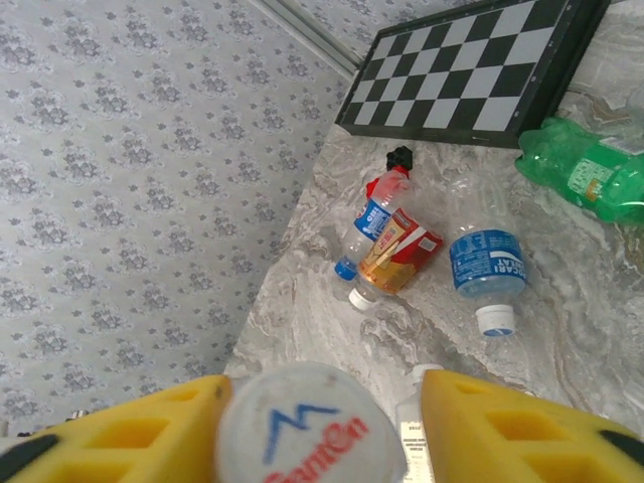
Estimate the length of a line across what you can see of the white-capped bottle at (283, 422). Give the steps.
True span ≈ 3.3 cm
Endpoints: (219, 422), (391, 422)
Span in the image = 391 - 219 = 172 px
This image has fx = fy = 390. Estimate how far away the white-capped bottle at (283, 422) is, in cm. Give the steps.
Distance = focal length × true span / span in the image = 390 × 3.3 / 172 = 7.5 cm
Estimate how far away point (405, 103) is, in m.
0.552
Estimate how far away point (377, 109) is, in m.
0.600
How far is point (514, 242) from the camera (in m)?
0.360
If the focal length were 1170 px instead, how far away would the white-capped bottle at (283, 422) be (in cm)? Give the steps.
Distance = focal length × true span / span in the image = 1170 × 3.3 / 172 = 22.4 cm
